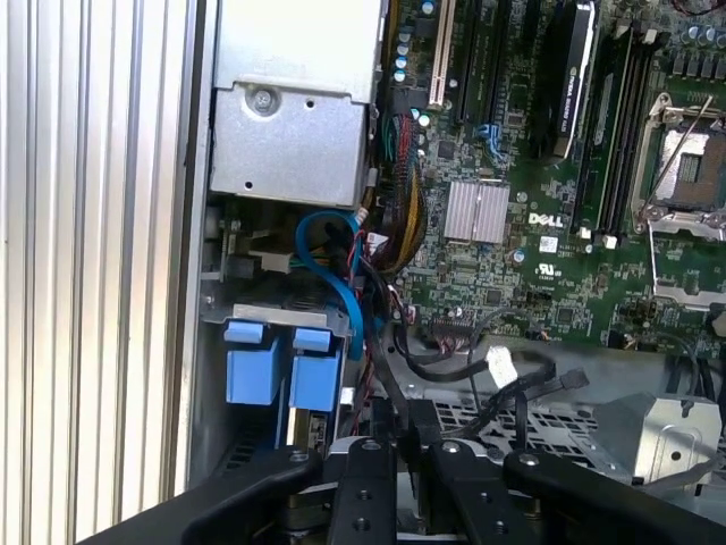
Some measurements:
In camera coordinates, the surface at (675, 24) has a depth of 31 centimetres.
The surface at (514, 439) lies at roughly 31 centimetres from the camera.
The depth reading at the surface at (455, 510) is 9 centimetres.
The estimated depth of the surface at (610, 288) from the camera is 34 centimetres.
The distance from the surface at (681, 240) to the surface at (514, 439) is 20 centimetres.
